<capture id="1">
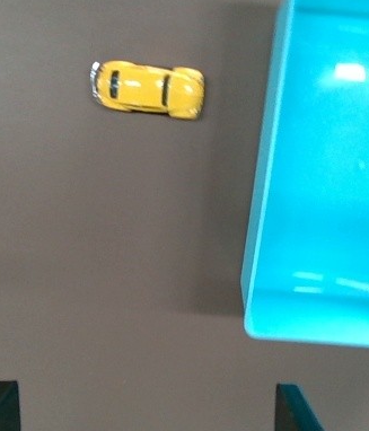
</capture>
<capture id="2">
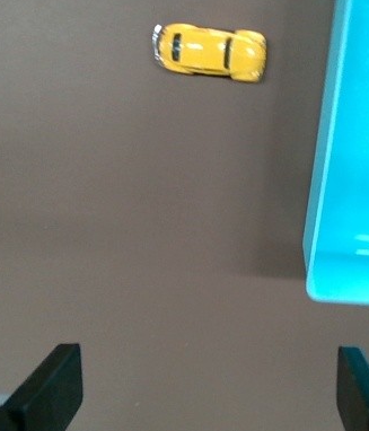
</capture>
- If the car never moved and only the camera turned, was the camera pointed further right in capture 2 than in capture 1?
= no
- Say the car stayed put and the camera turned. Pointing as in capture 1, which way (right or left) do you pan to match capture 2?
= left
